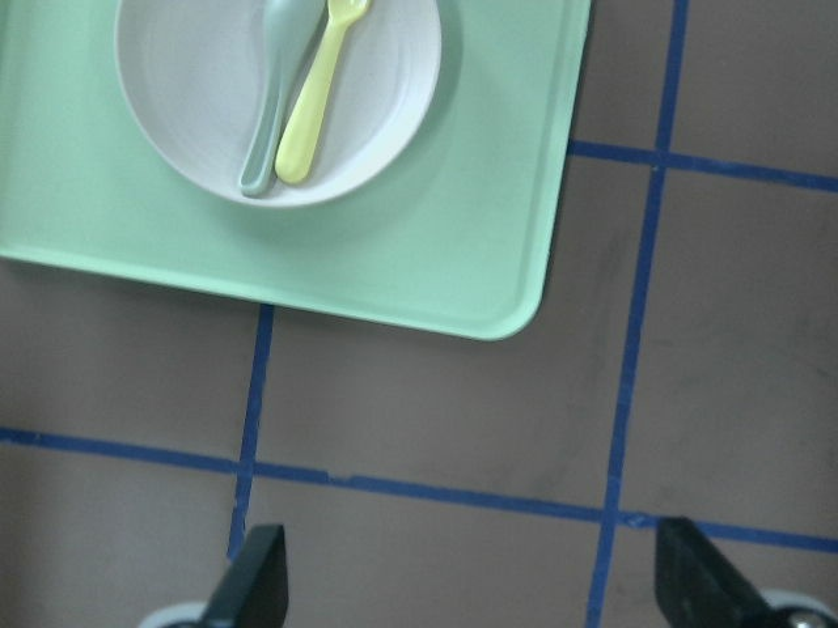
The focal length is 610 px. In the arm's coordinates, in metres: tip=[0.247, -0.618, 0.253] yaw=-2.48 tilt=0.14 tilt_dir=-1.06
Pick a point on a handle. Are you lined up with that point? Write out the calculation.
Handle: pixel (297, 144)
Where the gripper would land: (436, 415)
Gap right in the picture ≈ -0.085 m
Gap up in the picture ≈ 0.178 m
Picture right, in the arm's axes = (cos(yaw), sin(yaw)) = (cos(-2.48), sin(-2.48)) = (-0.789, -0.614)
Picture up, in the arm's axes = (-sin(yaw), cos(yaw)) = (0.614, -0.789)
Move = gap right × picture right + gap up × picture up = -0.085 × (-0.789, -0.614) + 0.178 × (0.614, -0.789) = (0.176, -0.088) m
Goal = tip + move = (0.247, -0.618) + (0.176, -0.088) = (0.423, -0.706) m
Length of the move = √(0.176² + (-0.088)²) = 0.197 m
Lined up (within 0.02 m)? 0.197 ≥ 0.02, so no
